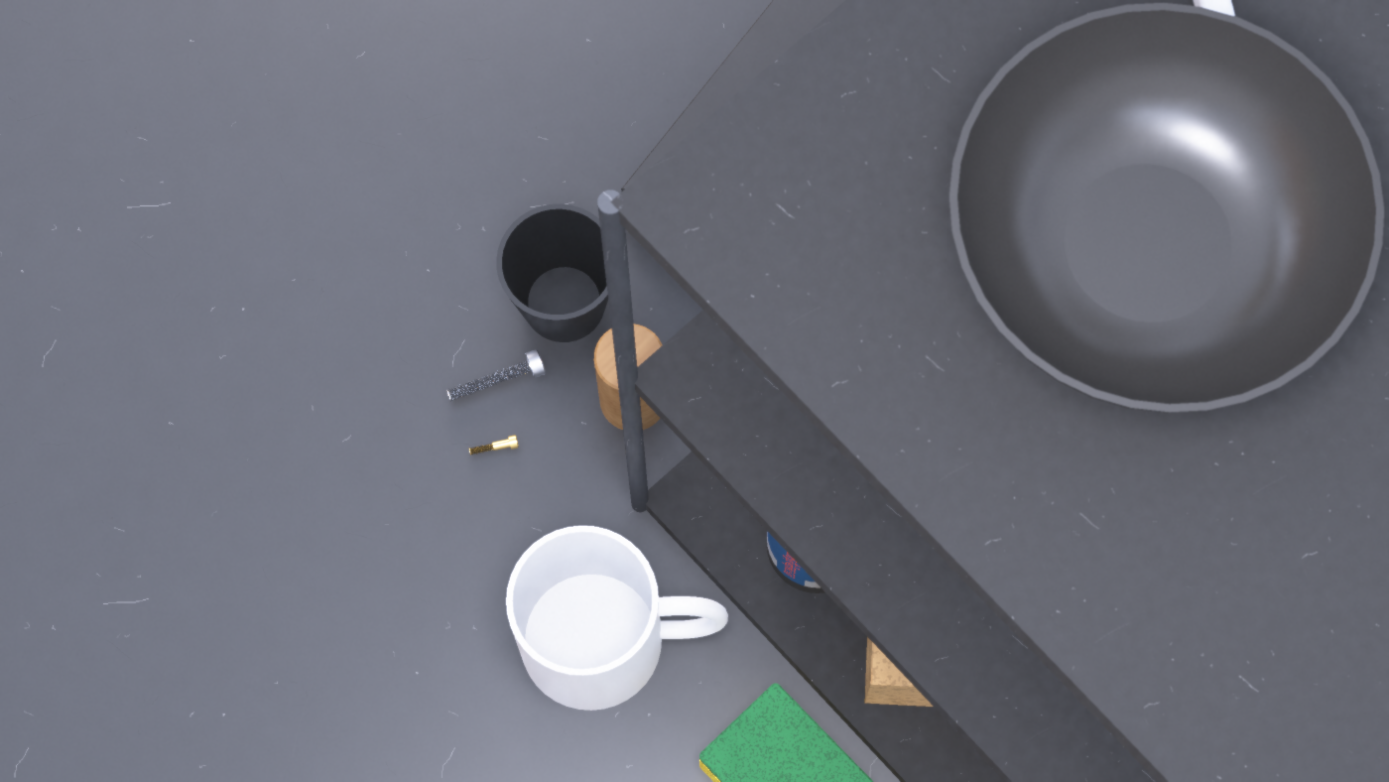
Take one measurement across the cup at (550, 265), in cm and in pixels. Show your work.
Physical span ≈ 7.8 cm
Edge pixels: (543, 206), (559, 341)
Span in the image = √((559 - 543)² + (341 - 206)²) = 136 px
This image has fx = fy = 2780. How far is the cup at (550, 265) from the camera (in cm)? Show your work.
Depth = focal length × physical span / span in the image = 2780 × 7.8 / 136 = 159.4 cm
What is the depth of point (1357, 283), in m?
1.033
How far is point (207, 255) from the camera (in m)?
1.614
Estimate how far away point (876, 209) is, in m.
1.089
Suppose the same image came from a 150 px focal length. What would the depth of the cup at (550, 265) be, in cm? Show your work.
Depth = focal length × physical span / span in the image = 150 × 7.8 / 136 = 8.6 cm
